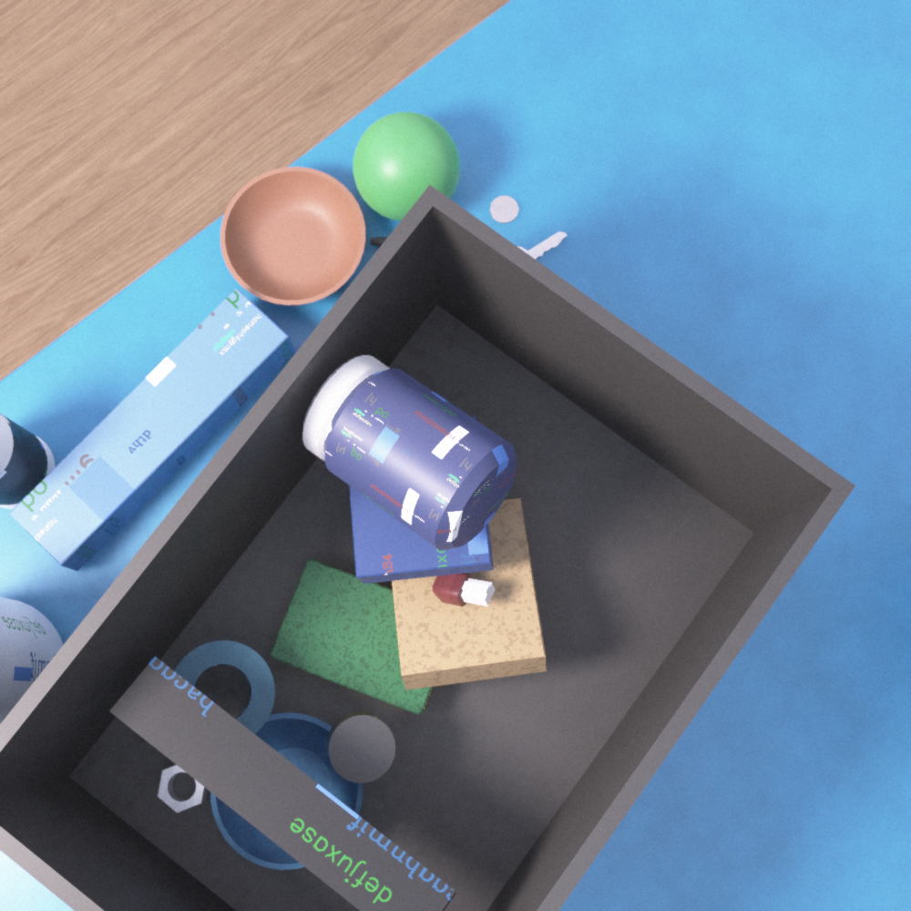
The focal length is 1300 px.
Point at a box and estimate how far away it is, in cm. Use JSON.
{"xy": [276, 795], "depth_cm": 65.2}
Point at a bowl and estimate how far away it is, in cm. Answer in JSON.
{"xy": [292, 235], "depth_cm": 83.0}
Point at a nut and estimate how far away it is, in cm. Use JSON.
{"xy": [172, 798], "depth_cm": 75.3}
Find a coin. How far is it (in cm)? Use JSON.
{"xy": [504, 209], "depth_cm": 83.5}
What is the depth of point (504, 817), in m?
0.764
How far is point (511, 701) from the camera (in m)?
0.777
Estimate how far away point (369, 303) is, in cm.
67.3
